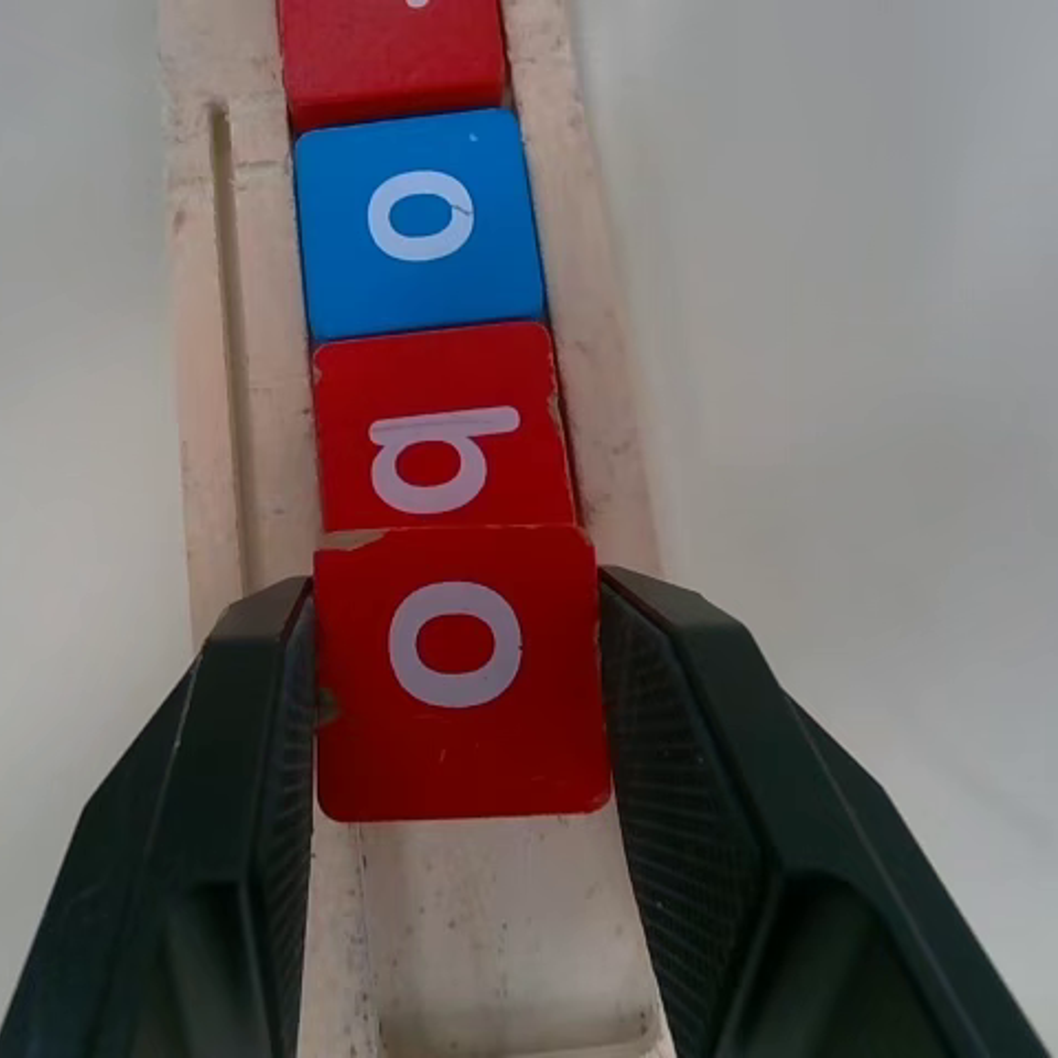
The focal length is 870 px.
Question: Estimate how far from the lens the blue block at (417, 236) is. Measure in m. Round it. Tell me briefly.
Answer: In camera coordinates, the blue block at (417, 236) has a depth of 0.12 metres.

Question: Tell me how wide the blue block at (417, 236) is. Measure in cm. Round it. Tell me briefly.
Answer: Edge to edge, the blue block at (417, 236) spans 3 centimetres.

